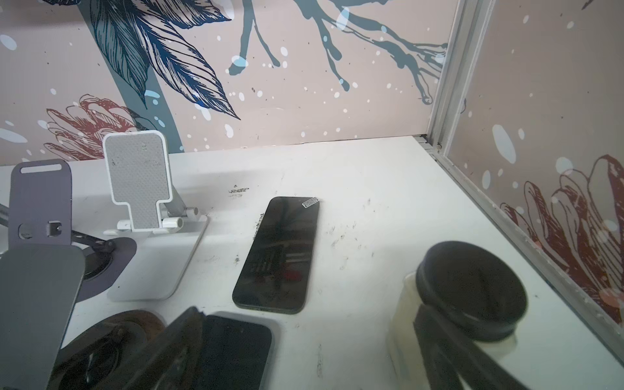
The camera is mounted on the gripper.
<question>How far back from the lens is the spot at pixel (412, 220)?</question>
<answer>Around 11.0in.</answer>
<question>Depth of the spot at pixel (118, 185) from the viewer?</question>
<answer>Around 8.9in.</answer>
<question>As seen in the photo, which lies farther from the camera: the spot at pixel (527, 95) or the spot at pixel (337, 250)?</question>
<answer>The spot at pixel (527, 95).</answer>
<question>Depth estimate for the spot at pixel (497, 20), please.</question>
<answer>Around 12.9in.</answer>
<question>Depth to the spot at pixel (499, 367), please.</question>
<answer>Around 2.4in.</answer>
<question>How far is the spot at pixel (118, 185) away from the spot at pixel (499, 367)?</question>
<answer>Around 12.0in.</answer>
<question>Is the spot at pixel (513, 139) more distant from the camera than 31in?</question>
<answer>No.</answer>
